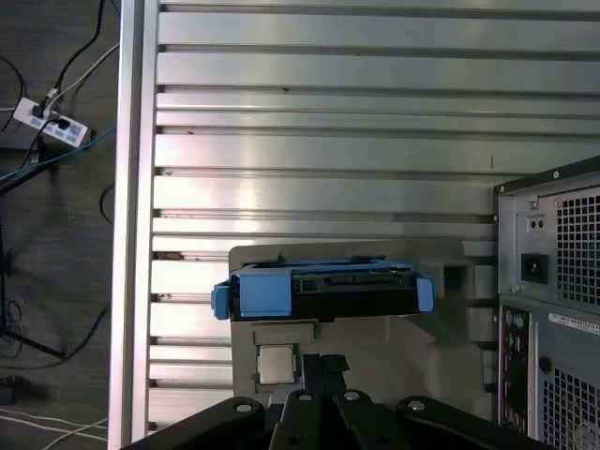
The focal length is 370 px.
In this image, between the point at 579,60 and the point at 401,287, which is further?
the point at 579,60

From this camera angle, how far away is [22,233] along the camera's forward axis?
118.2 cm

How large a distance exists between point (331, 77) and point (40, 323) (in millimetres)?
1264

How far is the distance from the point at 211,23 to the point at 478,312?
377 millimetres

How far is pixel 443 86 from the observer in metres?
0.358

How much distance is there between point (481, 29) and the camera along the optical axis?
361 mm

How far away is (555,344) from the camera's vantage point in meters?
0.265

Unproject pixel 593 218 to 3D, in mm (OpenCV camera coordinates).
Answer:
(205, -7, 254)

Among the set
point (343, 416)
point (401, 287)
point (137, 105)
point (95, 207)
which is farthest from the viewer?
point (95, 207)

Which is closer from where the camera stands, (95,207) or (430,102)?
(430,102)

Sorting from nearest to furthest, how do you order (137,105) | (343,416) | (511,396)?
(343,416), (511,396), (137,105)

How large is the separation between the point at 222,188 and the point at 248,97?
0.304 feet

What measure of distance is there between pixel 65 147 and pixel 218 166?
109.7 cm

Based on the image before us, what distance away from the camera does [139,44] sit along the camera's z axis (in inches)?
14.08

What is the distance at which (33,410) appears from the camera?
1.169m

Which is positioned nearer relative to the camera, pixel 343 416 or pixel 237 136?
pixel 343 416

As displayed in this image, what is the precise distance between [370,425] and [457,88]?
0.351 meters

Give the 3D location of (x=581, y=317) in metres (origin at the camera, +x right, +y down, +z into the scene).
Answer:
(0.194, 0.060, 0.251)

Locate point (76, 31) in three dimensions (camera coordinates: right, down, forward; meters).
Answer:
(-0.733, -0.656, 1.219)

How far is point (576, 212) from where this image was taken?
26.8cm

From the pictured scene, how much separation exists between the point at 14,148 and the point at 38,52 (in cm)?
33.1

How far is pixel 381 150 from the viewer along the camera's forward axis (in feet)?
1.168

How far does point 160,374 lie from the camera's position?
0.348 metres
